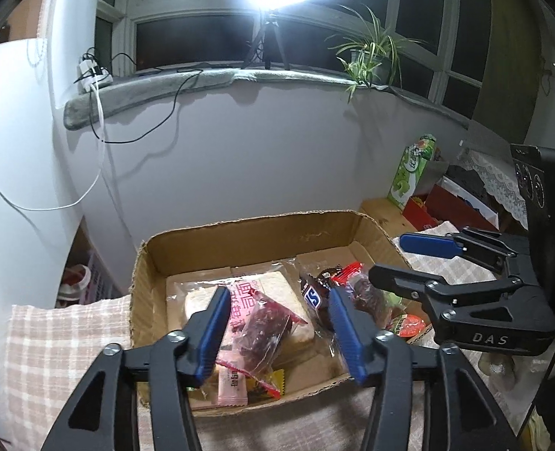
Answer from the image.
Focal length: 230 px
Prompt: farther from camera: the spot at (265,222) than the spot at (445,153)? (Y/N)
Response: N

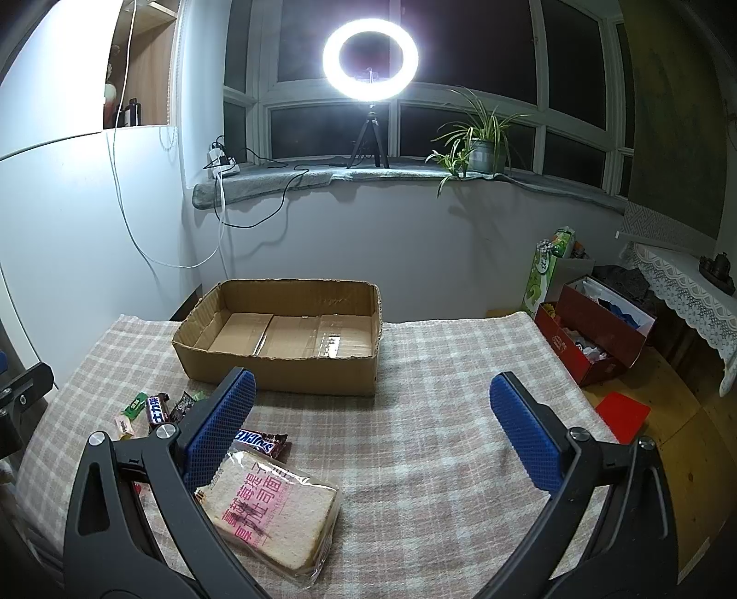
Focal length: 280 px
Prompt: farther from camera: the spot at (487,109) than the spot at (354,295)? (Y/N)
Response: Y

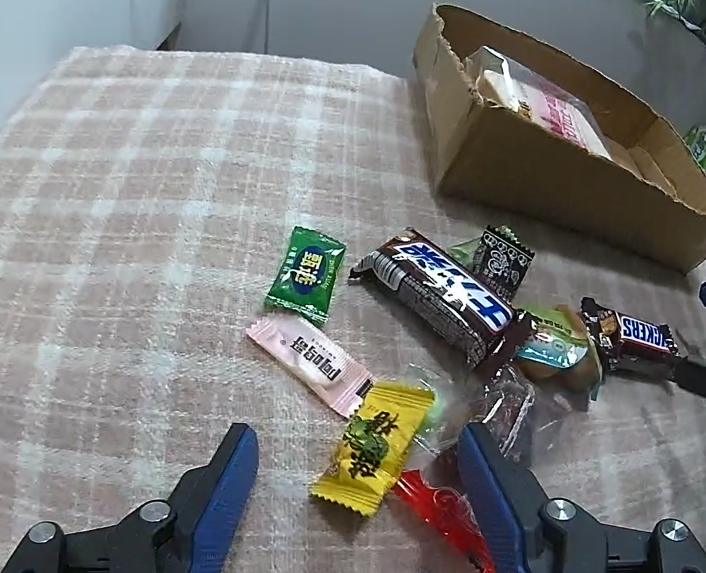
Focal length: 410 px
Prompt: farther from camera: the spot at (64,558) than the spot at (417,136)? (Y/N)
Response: N

